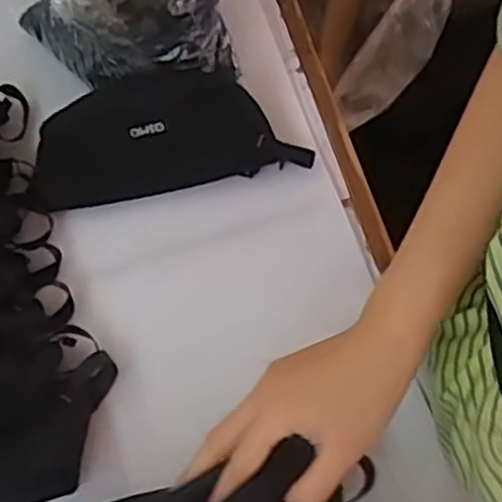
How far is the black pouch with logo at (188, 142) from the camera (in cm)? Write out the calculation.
Edges: (30, 198), (309, 148)
Physical size: about 23.2 cm
Size in pixels = sqrt((309 - 30)^2 + (198 - 148)^2) = 283 px
Focal length: about 770 px
Depth = focal length * physical size / size in pixels = 770 * 23.2 / 283 = 63.1 cm
